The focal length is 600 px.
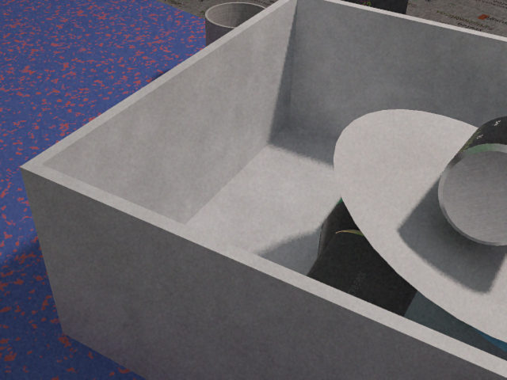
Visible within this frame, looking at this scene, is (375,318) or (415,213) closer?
(375,318)

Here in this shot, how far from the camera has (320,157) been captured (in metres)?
0.71

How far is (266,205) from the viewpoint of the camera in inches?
25.10

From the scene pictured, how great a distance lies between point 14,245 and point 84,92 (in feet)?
1.00

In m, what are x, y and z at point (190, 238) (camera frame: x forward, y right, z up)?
(0.348, -0.036, -0.028)

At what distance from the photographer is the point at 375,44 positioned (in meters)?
0.65

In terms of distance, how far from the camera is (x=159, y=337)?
0.42 m

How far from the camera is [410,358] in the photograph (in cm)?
30.5

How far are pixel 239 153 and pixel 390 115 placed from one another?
19.5 centimetres

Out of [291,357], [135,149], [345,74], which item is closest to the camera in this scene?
[291,357]

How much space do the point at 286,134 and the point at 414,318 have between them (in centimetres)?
30.5

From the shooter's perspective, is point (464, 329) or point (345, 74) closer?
point (464, 329)

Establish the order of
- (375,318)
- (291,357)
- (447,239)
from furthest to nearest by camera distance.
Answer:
1. (447,239)
2. (291,357)
3. (375,318)

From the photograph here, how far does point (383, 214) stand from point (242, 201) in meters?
0.22

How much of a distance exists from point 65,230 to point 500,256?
0.32 metres

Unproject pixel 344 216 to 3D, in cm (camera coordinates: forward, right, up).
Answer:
(53.7, 8.1, -2.4)

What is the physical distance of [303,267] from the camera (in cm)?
56.6

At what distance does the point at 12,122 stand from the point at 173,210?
12.09 inches

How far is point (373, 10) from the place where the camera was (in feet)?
2.08

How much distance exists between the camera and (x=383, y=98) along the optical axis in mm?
680

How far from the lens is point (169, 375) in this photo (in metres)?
0.45

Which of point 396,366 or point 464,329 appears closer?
point 396,366

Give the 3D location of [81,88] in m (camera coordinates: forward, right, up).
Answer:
(0.833, -0.237, 0.140)
